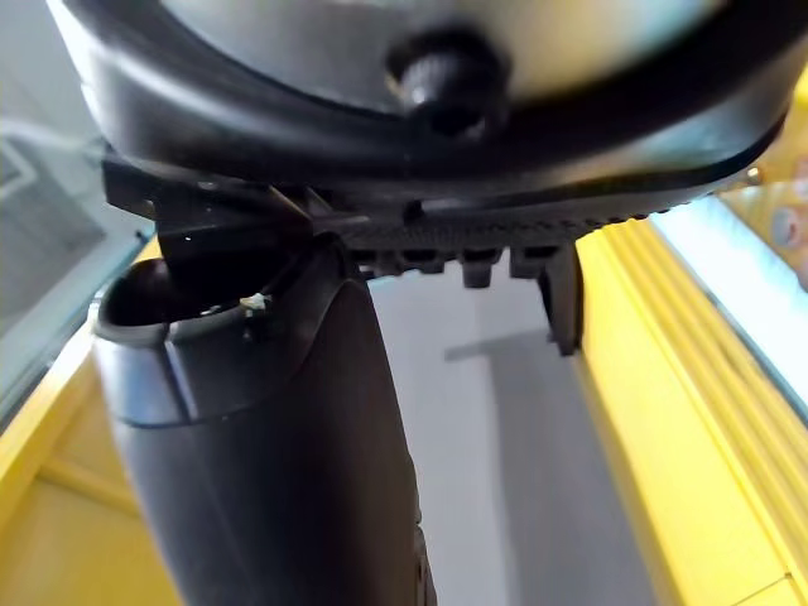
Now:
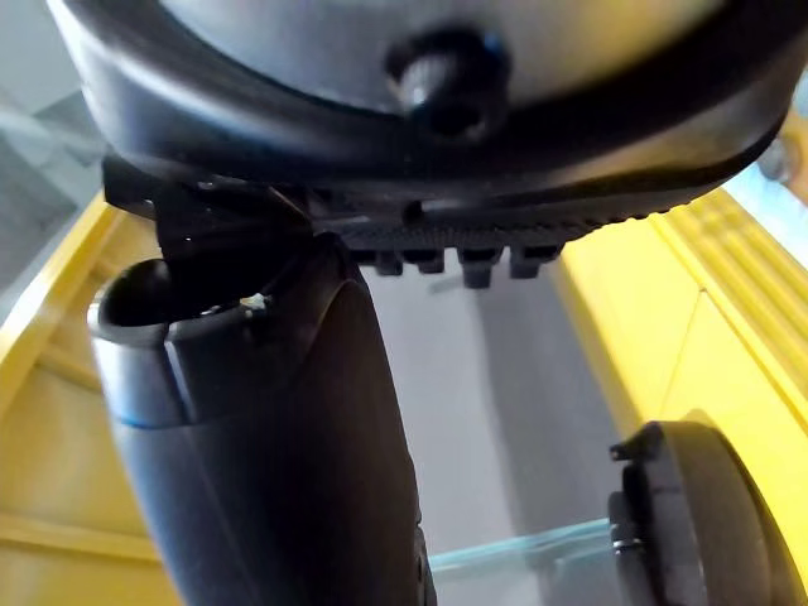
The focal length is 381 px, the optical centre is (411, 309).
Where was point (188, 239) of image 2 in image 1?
on the gripper
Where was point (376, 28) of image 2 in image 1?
moved
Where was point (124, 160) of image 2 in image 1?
on the gripper
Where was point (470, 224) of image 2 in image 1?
on the gripper
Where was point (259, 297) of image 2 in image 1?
on the gripper
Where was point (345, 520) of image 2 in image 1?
on the gripper
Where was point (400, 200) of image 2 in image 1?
on the gripper
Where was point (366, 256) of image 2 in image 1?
on the gripper
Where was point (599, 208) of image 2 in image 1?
on the gripper
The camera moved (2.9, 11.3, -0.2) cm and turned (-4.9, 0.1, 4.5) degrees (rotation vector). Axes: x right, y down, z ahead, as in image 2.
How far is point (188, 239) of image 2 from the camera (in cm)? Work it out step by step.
Match in image 1: it moves with the camera, so can't triangulate
Estimated depth ≈ 6.8 cm
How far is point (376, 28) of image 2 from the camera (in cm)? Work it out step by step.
Match in image 1: it moved, so can't triangulate
Estimated depth ≈ 4.4 cm
